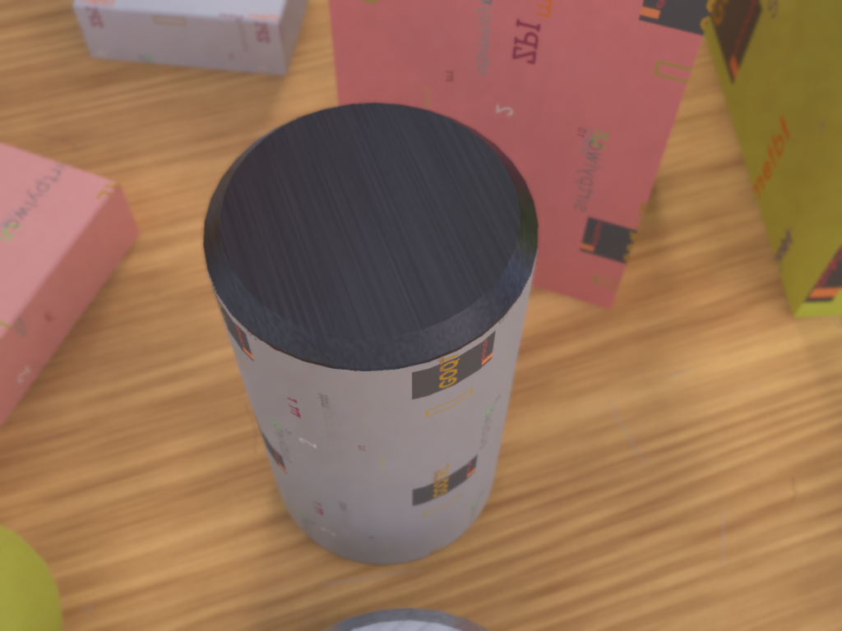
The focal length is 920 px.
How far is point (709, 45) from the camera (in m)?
0.380
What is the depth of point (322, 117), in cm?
19.1
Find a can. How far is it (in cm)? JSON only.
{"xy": [376, 318], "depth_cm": 16.4}
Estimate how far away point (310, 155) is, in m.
0.185
